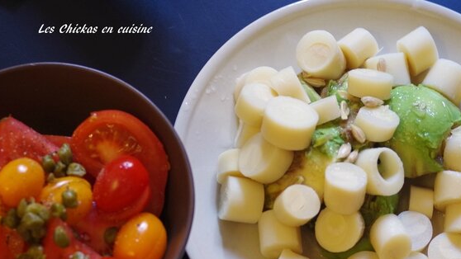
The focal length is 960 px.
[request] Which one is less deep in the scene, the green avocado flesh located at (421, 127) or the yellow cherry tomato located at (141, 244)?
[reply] The yellow cherry tomato.
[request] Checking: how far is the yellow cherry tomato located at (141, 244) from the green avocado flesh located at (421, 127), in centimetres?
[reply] About 18.8 cm.
